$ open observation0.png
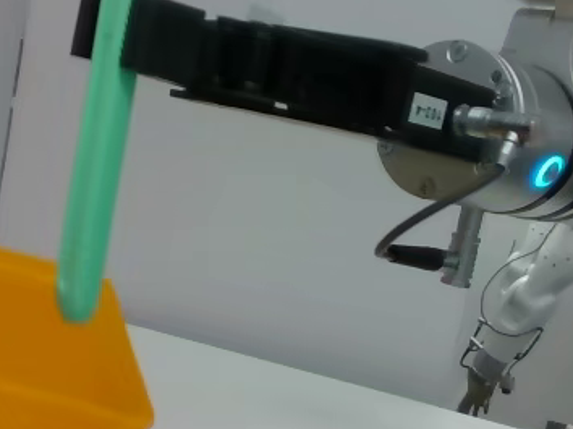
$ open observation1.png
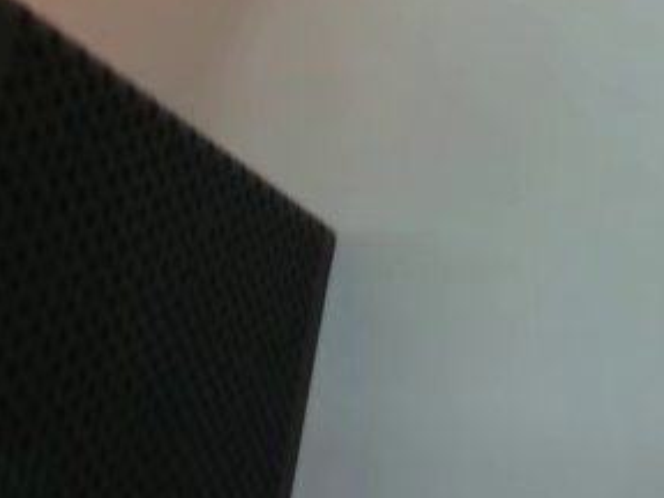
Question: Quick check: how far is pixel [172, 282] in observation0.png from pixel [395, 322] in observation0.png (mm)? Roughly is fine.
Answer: 190

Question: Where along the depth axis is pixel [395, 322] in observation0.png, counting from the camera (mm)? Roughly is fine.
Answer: 807

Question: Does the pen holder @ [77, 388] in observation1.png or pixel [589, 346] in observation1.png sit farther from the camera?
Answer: pixel [589, 346] in observation1.png

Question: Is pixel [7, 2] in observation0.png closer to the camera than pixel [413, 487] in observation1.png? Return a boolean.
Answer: False

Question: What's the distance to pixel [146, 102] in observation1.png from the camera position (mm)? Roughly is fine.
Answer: 170

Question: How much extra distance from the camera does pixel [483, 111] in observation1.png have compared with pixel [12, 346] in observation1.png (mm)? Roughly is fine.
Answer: 82

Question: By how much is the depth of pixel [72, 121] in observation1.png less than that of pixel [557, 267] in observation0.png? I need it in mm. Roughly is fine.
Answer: 1728

